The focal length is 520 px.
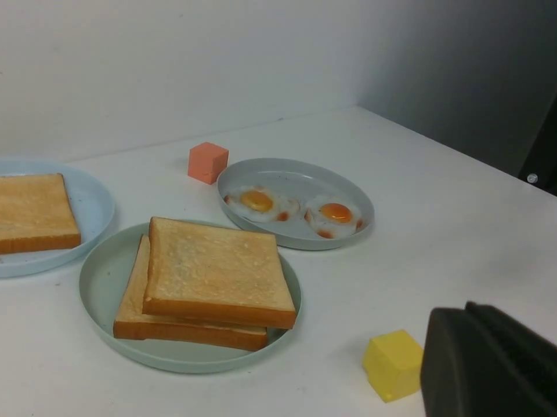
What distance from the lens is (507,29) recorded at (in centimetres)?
128.1

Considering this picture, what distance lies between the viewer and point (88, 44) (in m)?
0.564

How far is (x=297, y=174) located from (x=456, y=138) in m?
0.834

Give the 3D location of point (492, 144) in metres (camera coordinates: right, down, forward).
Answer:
(0.627, -0.188, 1.571)

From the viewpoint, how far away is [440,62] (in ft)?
3.692

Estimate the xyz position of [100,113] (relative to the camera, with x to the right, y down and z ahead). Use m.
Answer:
(-0.210, -0.112, 0.612)

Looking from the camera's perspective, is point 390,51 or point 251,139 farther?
point 390,51

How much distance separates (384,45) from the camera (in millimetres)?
952

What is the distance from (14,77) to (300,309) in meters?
0.369

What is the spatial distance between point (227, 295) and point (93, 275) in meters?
0.127

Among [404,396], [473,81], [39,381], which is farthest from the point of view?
[473,81]

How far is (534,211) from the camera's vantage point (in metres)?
0.742

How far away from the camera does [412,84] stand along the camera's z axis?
3.565 feet

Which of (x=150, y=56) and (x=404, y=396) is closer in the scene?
(x=404, y=396)

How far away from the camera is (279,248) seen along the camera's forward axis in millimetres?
541

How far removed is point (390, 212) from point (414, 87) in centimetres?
52.9

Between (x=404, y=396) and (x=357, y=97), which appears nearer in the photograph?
(x=404, y=396)

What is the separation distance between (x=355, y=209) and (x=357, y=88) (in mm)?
397

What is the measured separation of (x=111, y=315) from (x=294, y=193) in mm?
300

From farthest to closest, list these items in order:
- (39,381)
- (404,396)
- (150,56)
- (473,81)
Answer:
(473,81)
(150,56)
(404,396)
(39,381)

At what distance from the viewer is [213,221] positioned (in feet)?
1.842

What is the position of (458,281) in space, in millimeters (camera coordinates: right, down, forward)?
(186, 76, 551)

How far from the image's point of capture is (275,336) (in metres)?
0.421
